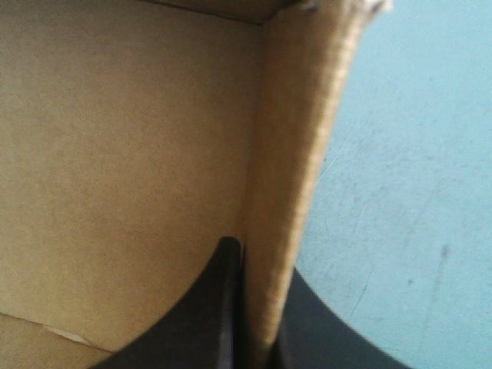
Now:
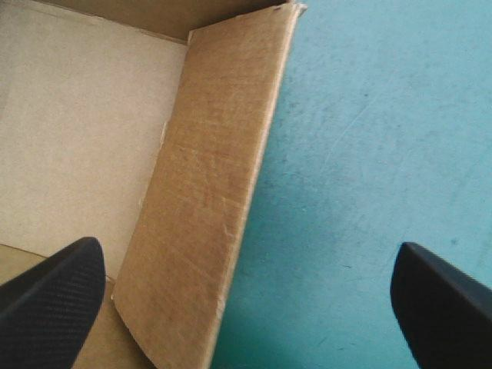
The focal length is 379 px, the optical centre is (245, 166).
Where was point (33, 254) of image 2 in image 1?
[37, 324]
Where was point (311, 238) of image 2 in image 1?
hidden
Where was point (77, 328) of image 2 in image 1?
on the gripper
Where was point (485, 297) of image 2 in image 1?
on the gripper
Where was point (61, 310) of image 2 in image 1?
on the gripper
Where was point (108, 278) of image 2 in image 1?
[111, 343]
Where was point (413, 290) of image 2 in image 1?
on the gripper
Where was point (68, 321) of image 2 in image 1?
on the gripper
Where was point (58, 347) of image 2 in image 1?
on the gripper
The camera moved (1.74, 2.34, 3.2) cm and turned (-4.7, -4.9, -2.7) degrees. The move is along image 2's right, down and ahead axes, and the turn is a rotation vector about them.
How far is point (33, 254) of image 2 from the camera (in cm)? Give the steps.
Match in image 1: (37, 324)
Lens distortion: small
With the camera's turn undone = (37, 324) rotated by (4.7, 4.9, 2.7) degrees = (77, 275)
Disparity in x = 77 - 33 = 44 px
Pixels from centre = 77 - 245 = -168 px
Depth = (focal length · move right - pixels from centre · move ahead) / disparity = (379 · 1.74 - (-168) · 3.2) / 44 = (659.46 - (-537.6)) / 44 = 1197.06 / 44 = 27.2 cm
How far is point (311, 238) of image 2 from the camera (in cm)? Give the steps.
Match in image 1: hidden, so can't triangulate
Depth ≈ 26.8 cm
